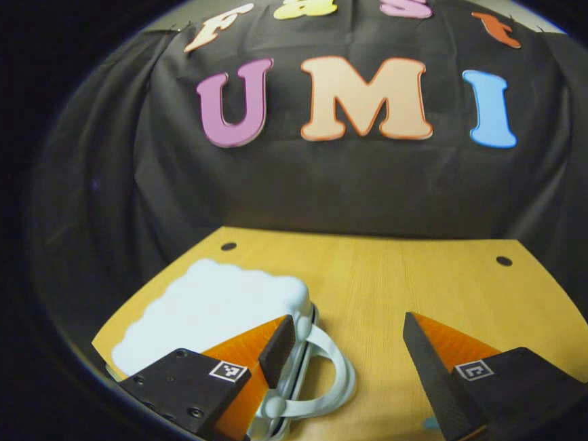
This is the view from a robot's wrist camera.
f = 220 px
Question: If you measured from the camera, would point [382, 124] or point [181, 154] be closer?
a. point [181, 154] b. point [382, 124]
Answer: b

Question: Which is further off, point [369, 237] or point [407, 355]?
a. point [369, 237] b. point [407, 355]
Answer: a

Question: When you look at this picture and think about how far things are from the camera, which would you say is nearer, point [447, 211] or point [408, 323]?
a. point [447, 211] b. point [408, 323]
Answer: b

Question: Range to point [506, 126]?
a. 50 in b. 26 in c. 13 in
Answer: c

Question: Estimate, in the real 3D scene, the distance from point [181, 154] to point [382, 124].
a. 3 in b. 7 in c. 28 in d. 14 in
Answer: c

